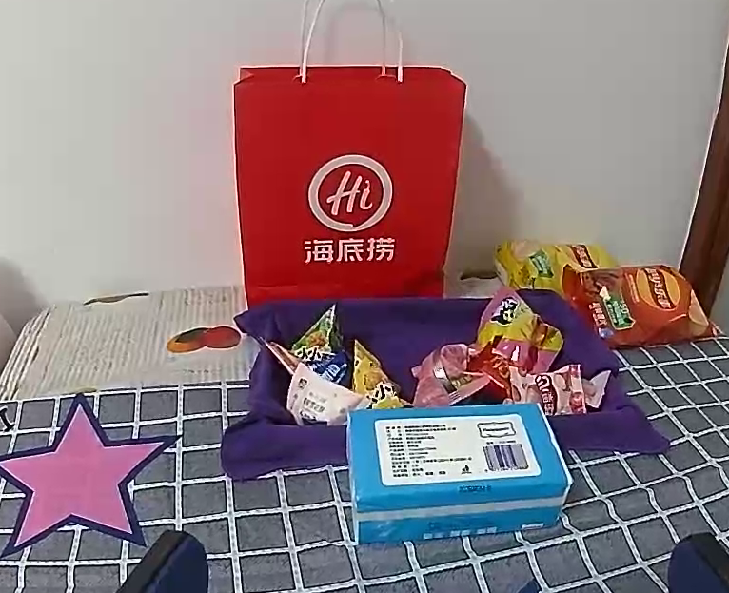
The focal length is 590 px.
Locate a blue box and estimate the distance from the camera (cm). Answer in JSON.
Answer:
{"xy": [456, 470], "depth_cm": 39.2}

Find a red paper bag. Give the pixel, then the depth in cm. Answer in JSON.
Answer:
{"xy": [348, 189], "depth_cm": 58.7}

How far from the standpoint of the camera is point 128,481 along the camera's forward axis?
0.446 m

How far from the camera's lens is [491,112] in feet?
2.317

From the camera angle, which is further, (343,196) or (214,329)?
(214,329)

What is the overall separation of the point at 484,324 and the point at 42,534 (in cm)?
46.1

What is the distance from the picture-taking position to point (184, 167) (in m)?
0.664

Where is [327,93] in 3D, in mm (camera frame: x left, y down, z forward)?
(38, -193, 534)

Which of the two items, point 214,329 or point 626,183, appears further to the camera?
point 626,183

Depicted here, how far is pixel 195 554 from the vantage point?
101 millimetres

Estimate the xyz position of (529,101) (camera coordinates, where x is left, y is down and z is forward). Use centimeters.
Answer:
(-20.5, -25.7, 70.7)

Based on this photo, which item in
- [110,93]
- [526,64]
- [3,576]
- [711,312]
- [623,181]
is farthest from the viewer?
[711,312]

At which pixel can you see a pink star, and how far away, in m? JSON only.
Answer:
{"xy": [77, 477], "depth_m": 0.446}

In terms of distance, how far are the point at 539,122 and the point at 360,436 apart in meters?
0.505

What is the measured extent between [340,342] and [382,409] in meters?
0.112

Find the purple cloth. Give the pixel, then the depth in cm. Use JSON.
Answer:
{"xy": [297, 450], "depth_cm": 46.0}

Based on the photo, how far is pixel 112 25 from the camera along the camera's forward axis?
1.853 ft

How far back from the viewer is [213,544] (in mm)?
394

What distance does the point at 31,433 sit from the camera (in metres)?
0.481

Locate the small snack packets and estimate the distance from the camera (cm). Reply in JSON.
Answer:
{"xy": [449, 365], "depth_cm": 49.8}

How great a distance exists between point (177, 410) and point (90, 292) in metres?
0.284

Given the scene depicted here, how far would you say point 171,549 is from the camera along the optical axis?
3.81 inches
